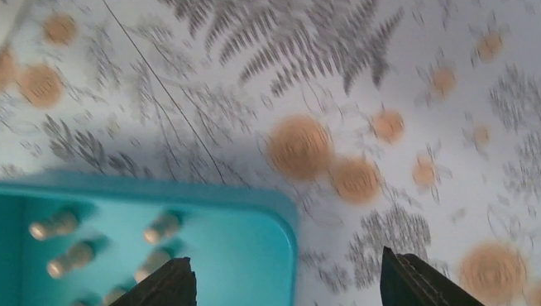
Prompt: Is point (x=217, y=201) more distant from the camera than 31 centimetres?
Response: No

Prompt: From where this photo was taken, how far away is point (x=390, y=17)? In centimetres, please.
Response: ~21.4 centimetres

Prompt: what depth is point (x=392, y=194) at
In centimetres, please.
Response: ~22.1 centimetres

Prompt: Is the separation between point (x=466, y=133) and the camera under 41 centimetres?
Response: Yes

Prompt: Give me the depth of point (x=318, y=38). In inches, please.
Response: ~8.6 inches

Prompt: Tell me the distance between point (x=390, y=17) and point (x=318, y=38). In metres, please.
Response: ~0.046 metres

